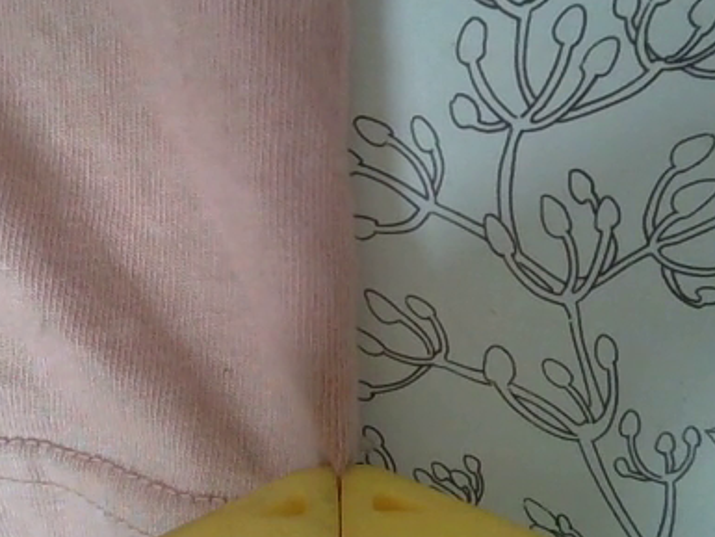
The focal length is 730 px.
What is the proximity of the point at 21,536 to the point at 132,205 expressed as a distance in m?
0.058

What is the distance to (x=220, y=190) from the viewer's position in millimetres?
92

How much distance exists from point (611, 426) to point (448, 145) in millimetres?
43

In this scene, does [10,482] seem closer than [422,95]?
No

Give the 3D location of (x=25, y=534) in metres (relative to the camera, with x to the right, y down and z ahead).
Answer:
(-0.052, 0.041, 0.113)

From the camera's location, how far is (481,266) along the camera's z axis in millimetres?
94

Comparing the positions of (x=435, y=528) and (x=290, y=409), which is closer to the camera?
(x=435, y=528)

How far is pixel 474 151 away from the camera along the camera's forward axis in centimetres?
9.0

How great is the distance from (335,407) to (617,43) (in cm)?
5.8

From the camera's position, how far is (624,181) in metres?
0.088

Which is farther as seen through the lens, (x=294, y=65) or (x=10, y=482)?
(x=10, y=482)

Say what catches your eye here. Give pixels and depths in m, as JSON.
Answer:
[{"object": "pink cloth", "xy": [10, 153], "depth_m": 0.094}]

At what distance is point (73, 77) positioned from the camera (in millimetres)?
91

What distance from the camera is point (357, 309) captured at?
0.098m

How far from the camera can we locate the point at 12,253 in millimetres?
96

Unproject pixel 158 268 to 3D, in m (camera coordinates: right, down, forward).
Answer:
(-0.027, 0.000, 0.098)

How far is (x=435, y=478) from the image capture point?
103 mm
